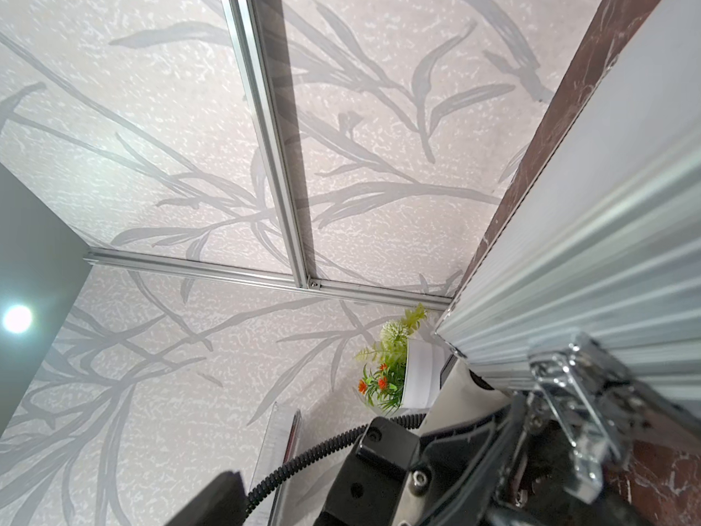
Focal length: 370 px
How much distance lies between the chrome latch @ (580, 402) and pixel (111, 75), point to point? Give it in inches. Approx. 28.5 inches
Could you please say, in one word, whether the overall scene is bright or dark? Bright
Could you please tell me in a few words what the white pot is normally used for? Holding a decorative plant
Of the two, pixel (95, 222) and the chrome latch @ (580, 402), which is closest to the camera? The chrome latch @ (580, 402)
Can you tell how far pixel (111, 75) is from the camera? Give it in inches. Approx. 24.2 inches
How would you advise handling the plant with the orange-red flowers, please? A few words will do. Hold the pot, not the flowers
